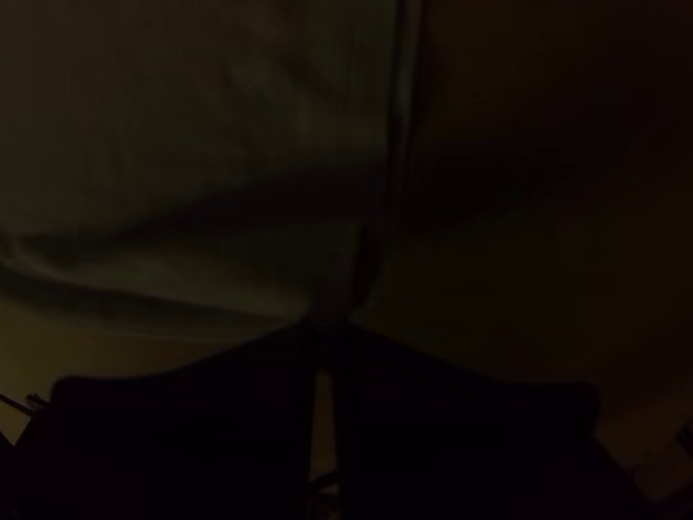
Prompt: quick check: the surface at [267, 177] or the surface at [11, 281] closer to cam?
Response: It's the surface at [267, 177].

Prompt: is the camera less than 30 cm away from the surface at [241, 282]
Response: yes

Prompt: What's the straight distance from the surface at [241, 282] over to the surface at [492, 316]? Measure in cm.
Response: They're about 10.6 cm apart.

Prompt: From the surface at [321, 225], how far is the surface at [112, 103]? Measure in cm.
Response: About 9.5 cm, straight-line.

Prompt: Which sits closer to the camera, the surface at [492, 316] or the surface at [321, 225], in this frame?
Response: The surface at [321, 225] is closer.

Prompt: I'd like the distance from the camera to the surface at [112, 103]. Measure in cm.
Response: The camera is 11.8 cm from the surface at [112, 103].

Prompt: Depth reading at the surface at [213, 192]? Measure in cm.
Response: The surface at [213, 192] sits about 12.8 cm away.

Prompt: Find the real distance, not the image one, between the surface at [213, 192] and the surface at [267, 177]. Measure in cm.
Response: 2.1 cm or so.

